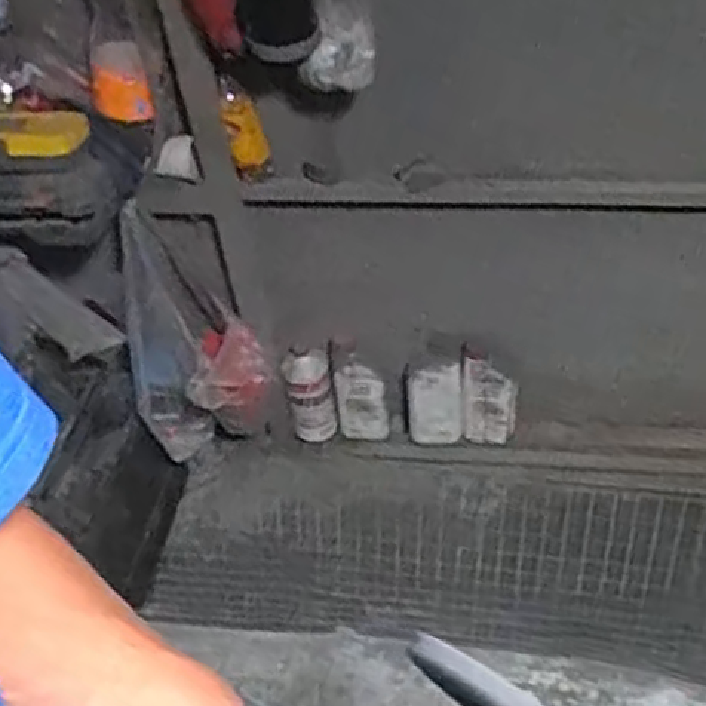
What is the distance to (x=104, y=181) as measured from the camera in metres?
1.20

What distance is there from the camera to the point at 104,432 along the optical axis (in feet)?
4.58

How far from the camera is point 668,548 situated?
1410 millimetres

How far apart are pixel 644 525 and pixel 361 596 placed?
480 mm

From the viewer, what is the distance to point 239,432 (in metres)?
1.47

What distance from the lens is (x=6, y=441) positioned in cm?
35.1

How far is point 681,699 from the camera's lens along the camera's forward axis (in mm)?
1261

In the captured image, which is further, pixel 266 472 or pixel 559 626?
pixel 266 472

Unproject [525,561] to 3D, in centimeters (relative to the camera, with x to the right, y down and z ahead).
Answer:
(28.4, 34.2, 143.7)

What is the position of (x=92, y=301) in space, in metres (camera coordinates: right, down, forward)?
(-0.390, -0.077, 1.357)

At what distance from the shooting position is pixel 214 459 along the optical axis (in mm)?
1583

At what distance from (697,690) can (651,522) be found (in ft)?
0.88

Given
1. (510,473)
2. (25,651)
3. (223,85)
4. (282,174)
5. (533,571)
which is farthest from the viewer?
(510,473)

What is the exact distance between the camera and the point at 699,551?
1.40 meters

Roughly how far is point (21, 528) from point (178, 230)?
99.8 cm

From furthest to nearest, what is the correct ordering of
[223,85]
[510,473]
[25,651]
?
[510,473] → [223,85] → [25,651]

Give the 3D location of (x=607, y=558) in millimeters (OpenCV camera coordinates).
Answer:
(414, 334, 1414)

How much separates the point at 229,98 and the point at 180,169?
14.2cm

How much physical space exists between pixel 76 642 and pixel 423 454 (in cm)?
118.5

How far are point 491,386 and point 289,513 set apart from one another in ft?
1.37

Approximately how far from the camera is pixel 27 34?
116.1cm

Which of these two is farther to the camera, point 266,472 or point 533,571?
point 266,472
